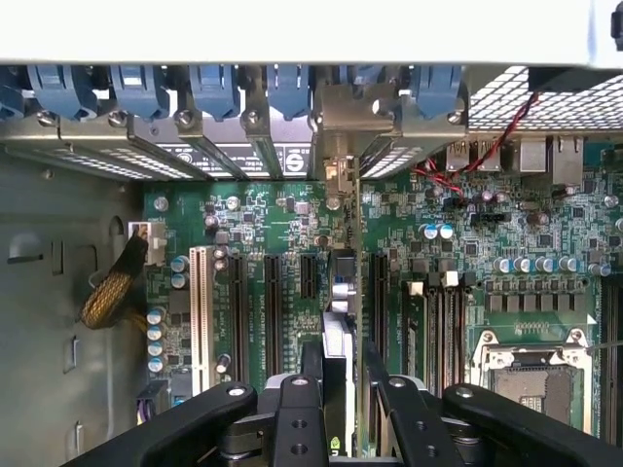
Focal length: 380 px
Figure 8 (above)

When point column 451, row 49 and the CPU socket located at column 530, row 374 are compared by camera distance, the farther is the CPU socket located at column 530, row 374.
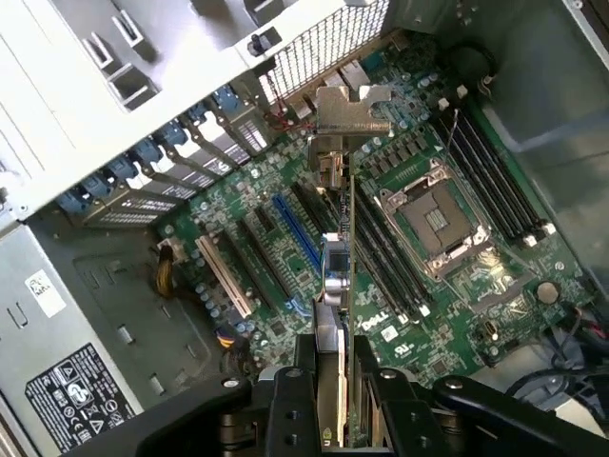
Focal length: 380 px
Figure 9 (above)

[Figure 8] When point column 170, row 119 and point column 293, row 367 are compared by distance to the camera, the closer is point column 170, row 119.
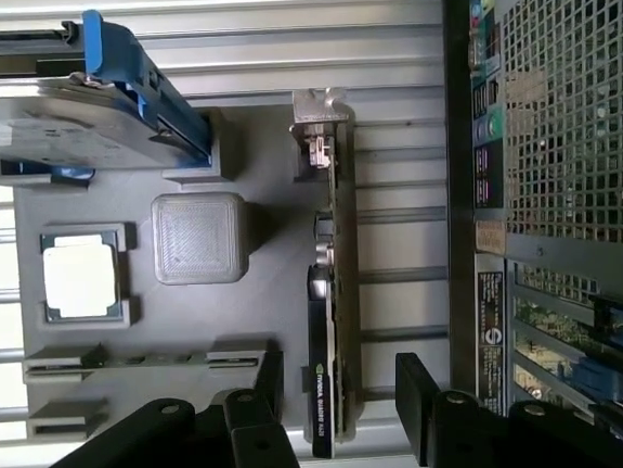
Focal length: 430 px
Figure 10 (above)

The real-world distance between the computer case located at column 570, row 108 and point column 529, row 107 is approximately 3.2 centimetres.
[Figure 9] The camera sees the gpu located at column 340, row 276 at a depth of 14.5 centimetres.
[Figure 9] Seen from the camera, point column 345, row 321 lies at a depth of 14.4 centimetres.
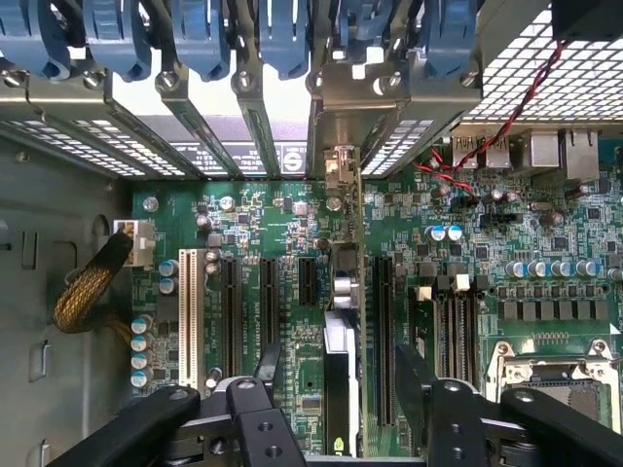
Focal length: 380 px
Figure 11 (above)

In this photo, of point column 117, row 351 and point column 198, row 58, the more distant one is point column 117, row 351.
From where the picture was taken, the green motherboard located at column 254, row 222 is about 21.0 centimetres away.
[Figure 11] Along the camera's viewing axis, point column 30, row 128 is 11.9 centimetres out.
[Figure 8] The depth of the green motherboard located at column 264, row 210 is 22.3 centimetres.
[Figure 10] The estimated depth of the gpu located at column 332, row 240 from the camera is 19.6 centimetres.
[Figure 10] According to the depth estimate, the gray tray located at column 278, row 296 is 27.3 centimetres from the camera.
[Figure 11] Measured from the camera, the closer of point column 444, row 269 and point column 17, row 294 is point column 17, row 294.
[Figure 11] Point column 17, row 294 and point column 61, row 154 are 5.5 centimetres apart.
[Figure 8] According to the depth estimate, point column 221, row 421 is 9.3 centimetres from the camera.
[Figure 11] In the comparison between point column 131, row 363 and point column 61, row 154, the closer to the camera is point column 61, row 154.
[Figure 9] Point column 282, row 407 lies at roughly 8.8 centimetres from the camera.
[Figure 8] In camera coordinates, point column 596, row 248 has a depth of 23.1 centimetres.
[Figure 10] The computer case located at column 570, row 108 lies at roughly 16.9 centimetres from the camera.
